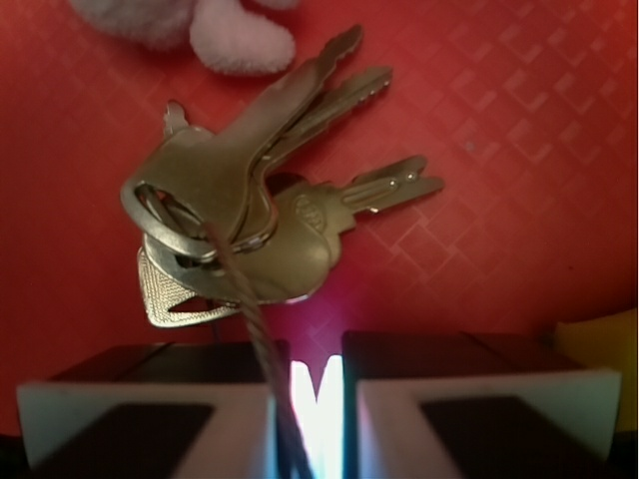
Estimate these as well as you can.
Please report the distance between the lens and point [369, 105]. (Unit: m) 0.071 m
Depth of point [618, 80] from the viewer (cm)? 6.6 cm
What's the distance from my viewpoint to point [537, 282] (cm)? 6.7 cm
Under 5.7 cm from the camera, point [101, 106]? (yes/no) No
